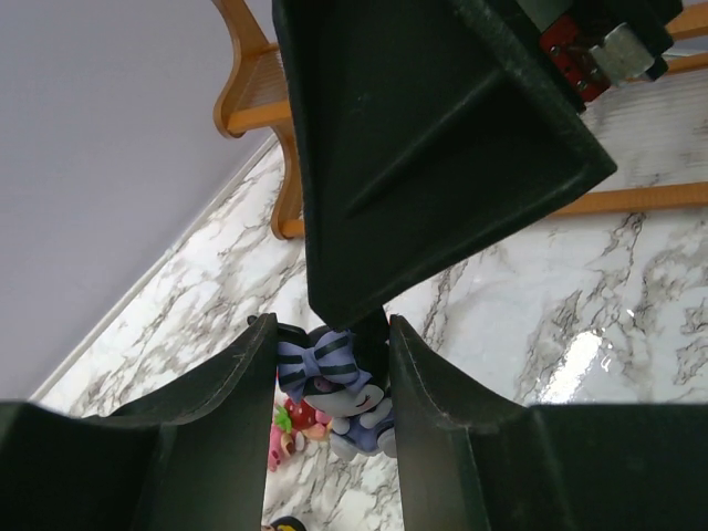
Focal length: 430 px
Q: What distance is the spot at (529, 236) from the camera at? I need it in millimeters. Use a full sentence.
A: Along the camera's viewing axis, the spot at (529, 236) is 429 millimeters out.
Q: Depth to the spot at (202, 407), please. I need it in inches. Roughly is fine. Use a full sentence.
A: Measured from the camera, the spot at (202, 407) is 3 inches away.
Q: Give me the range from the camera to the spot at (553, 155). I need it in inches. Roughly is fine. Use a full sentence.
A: From where the picture was taken, the spot at (553, 155) is about 3 inches away.
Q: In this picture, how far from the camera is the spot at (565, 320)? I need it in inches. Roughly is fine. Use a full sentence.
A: The estimated depth of the spot at (565, 320) from the camera is 15 inches.
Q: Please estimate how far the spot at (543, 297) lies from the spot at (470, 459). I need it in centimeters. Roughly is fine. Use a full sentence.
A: The actual distance between the spot at (543, 297) and the spot at (470, 459) is close to 38 centimeters.
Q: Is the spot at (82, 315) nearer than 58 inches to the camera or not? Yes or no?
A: Yes
